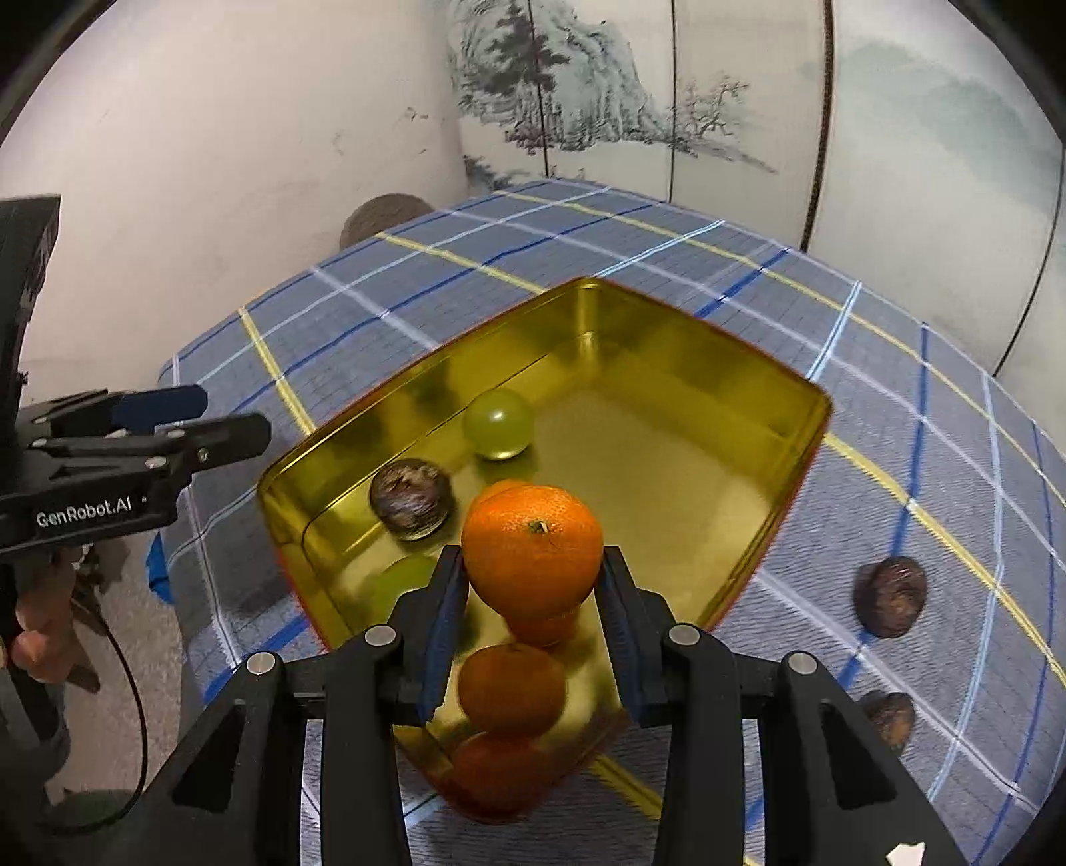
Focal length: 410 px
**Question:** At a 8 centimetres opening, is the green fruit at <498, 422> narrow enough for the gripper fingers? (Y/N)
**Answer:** Y

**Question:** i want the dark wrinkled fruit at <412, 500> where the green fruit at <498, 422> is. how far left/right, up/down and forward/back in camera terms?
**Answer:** 3.7 centimetres right; 3.6 centimetres up; 1.9 centimetres forward

